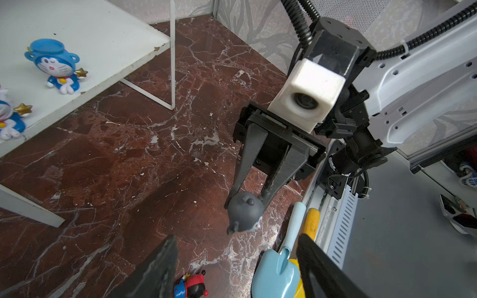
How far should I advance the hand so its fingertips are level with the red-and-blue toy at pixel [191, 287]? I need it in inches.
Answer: Moving straight along its axis, the tool tip reaches the level of the red-and-blue toy at pixel [191, 287] after 2.9 inches.
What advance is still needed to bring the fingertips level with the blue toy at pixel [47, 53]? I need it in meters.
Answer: The forward distance from the fingertips along the gripper's axis to the blue toy at pixel [47, 53] is 0.120 meters.
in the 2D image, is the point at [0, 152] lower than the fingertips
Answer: No.
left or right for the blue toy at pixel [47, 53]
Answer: The side of the gripper that the blue toy at pixel [47, 53] is on is the left.
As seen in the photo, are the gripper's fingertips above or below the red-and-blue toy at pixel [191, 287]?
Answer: In the photo, the gripper's fingertips are above the red-and-blue toy at pixel [191, 287].
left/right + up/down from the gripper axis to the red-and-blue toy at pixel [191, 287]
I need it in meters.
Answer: The in-plane displacement from the gripper axis to the red-and-blue toy at pixel [191, 287] amounts to 0.066 meters to the left and 0.192 meters down.
